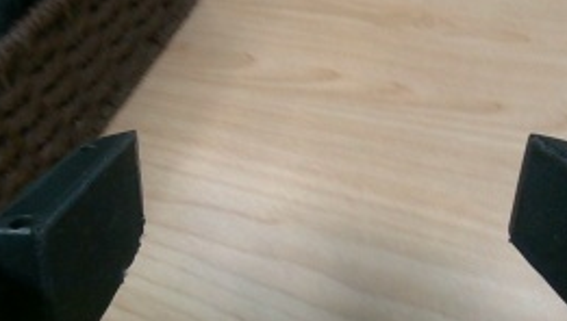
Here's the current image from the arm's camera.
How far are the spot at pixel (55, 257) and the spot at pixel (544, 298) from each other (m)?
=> 0.176
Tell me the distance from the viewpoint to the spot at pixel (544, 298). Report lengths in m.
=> 0.179
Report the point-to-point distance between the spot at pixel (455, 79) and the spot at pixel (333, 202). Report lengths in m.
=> 0.100
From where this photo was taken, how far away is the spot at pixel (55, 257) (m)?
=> 0.065
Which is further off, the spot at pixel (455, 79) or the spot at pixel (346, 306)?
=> spot at pixel (455, 79)
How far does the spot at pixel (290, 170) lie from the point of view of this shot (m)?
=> 0.219
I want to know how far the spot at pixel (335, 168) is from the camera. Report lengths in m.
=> 0.218
